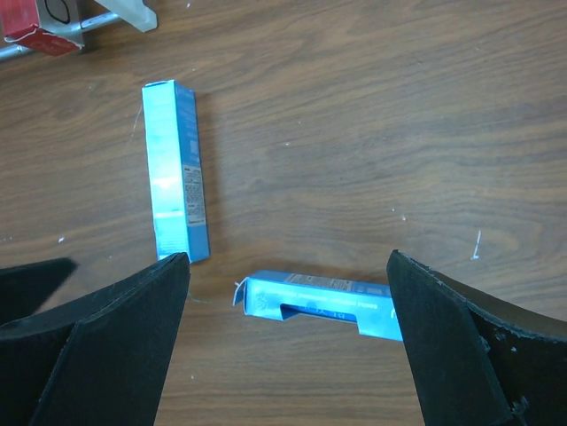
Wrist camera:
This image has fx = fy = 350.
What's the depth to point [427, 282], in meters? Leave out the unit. 0.108
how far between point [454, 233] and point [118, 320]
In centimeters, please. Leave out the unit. 26.4
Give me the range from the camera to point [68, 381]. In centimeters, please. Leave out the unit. 7.0
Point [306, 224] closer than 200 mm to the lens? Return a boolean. false
